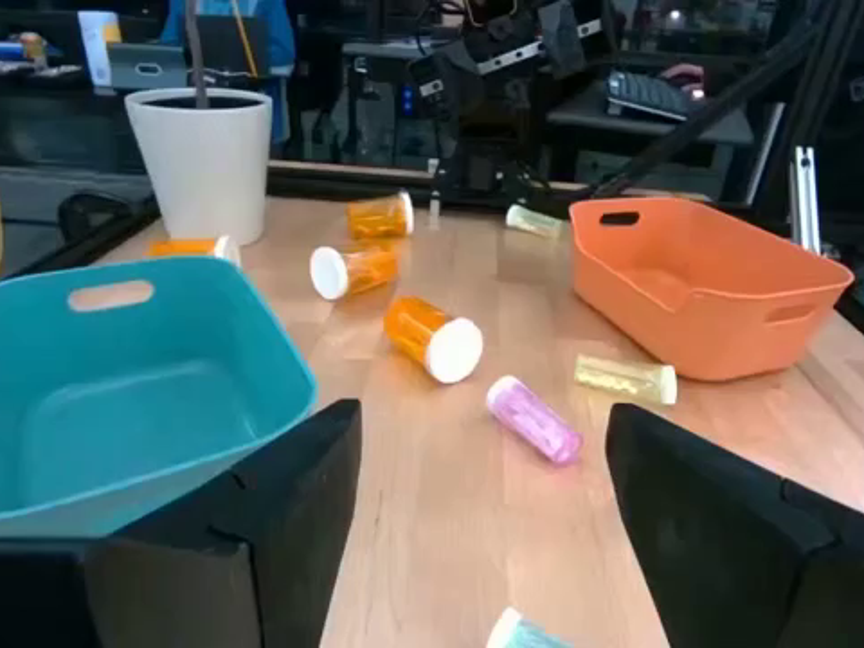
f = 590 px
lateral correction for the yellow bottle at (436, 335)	left
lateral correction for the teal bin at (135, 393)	left
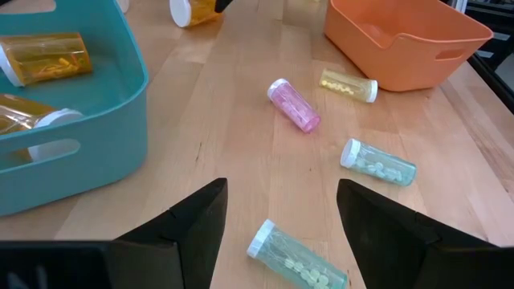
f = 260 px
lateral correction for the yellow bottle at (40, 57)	left
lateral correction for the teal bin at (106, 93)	left
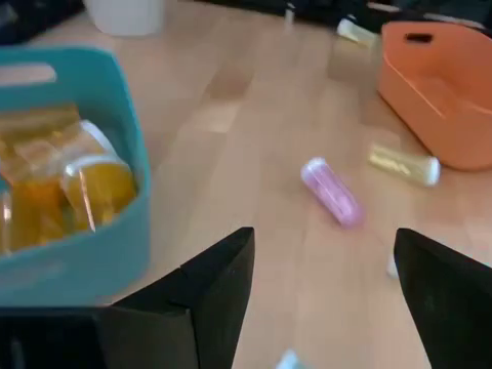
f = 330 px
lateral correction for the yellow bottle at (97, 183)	left
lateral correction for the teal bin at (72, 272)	left
